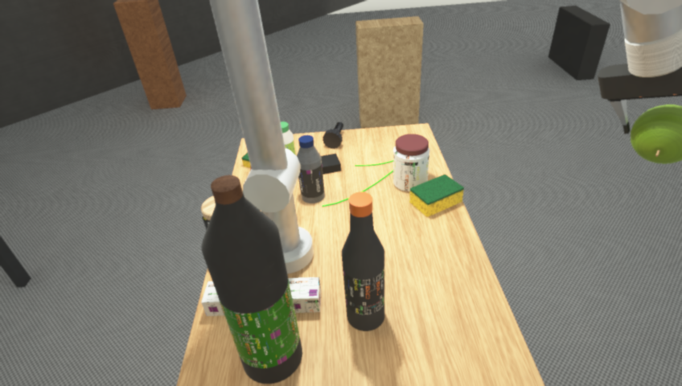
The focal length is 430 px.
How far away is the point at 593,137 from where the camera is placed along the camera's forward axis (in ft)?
8.263

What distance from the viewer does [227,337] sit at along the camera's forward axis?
2.182 ft

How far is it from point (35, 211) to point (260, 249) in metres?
2.373

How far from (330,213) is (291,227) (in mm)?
168

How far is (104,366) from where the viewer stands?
60.23 inches

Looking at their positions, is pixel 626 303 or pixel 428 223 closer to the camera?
pixel 428 223

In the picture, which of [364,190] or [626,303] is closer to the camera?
[364,190]

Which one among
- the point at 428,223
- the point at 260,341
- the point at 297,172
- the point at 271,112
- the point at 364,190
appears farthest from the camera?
the point at 364,190

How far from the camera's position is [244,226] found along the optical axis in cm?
45.7

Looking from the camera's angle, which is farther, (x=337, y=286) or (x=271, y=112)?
(x=337, y=286)

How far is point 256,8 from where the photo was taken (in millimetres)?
530

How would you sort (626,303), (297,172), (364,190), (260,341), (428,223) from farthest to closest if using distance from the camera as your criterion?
(626,303)
(364,190)
(428,223)
(297,172)
(260,341)

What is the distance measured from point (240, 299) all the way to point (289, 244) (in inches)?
10.12

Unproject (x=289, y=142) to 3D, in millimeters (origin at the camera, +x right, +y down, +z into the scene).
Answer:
(-120, -116, 1007)

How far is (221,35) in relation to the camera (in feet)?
1.767

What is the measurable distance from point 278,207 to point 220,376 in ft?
0.840

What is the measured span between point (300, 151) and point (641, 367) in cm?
134.9

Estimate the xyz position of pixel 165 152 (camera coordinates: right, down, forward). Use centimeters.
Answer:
(-108.9, -25.2, 269.4)

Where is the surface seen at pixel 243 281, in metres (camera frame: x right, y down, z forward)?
(-0.107, 0.097, 0.474)

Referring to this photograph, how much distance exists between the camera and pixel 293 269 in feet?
2.472

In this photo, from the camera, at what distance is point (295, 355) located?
0.600 metres

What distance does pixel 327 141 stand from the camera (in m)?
1.077

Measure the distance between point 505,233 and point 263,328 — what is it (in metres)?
1.632
